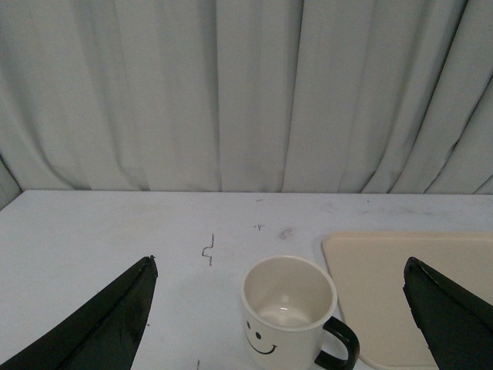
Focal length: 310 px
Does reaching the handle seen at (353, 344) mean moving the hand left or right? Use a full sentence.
Relative to my fingers, the handle seen at (353, 344) is on my right.
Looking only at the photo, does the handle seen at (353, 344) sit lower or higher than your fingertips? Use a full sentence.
The handle seen at (353, 344) is lower in the photo.
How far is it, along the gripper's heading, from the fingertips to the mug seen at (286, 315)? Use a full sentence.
In the gripper's forward direction, the gap from the tips to the mug seen at (286, 315) measures 6.6 inches.
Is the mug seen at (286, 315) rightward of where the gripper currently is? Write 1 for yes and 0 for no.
1
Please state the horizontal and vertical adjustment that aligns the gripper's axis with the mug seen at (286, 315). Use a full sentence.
To line the gripper up with the mug seen at (286, 315) in its own frame, it should move 1.6 inches to the right and 9.8 inches down.
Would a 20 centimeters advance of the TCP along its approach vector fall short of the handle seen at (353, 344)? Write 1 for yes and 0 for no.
0
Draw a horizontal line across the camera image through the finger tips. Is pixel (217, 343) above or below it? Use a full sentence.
In the camera image, pixel (217, 343) is below the finger tips.
